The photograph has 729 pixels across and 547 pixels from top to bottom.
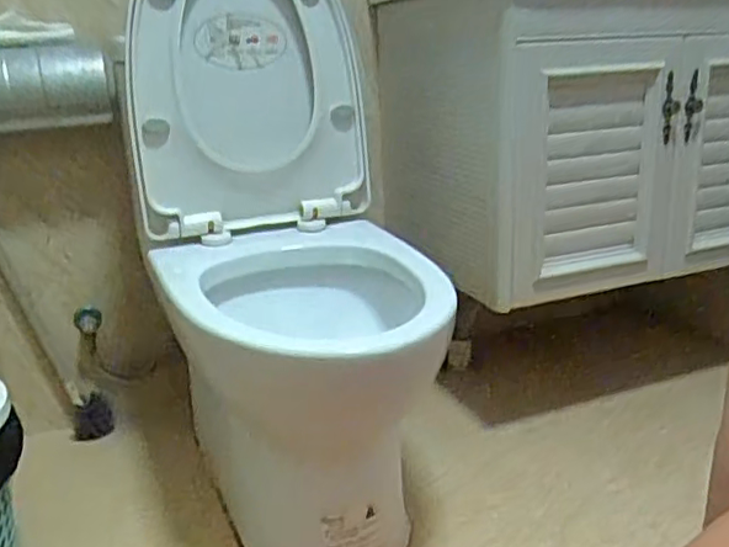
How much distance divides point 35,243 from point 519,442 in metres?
0.909

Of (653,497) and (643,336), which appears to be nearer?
(653,497)

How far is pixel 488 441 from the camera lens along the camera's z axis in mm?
1275

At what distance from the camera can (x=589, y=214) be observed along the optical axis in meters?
1.126

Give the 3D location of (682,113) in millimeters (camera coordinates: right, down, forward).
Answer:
(505, -252, 1122)

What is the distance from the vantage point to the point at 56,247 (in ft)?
3.987

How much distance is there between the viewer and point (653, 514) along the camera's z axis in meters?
1.031

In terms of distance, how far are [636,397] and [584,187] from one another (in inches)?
18.90

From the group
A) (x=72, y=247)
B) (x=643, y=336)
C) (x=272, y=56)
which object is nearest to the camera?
(x=272, y=56)

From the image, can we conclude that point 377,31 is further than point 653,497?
Yes

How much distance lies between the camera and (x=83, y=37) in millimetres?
1047

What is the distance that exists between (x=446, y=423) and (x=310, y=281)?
43.1 cm

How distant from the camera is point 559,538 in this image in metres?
0.995

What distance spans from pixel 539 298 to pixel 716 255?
35.7 cm

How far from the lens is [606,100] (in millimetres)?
1067

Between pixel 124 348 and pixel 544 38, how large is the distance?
899 mm

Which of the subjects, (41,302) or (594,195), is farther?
(41,302)

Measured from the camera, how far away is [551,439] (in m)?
1.242

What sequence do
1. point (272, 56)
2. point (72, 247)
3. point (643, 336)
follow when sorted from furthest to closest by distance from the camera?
point (643, 336), point (72, 247), point (272, 56)

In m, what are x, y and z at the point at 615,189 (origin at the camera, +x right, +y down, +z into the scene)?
(0.402, -0.135, 1.131)

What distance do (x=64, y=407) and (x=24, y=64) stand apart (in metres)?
0.597

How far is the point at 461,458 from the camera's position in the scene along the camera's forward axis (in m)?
1.268

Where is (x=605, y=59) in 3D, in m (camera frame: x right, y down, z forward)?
(0.355, -0.315, 1.045)
